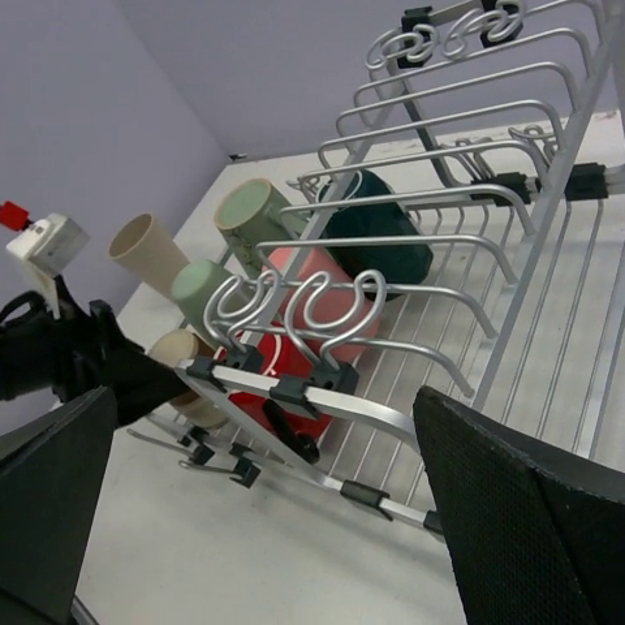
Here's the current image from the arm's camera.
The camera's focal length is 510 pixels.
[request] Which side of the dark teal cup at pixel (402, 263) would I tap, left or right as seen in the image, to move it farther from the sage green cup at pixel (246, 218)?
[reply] left
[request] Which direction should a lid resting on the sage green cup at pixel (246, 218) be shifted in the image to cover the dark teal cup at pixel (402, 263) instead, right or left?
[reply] right
